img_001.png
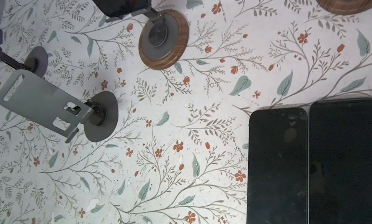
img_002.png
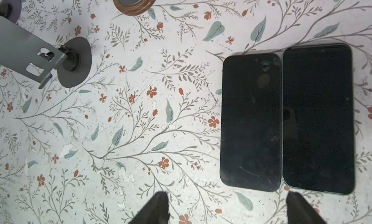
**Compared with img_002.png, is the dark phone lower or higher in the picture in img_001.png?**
Lower

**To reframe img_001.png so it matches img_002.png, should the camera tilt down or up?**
Down

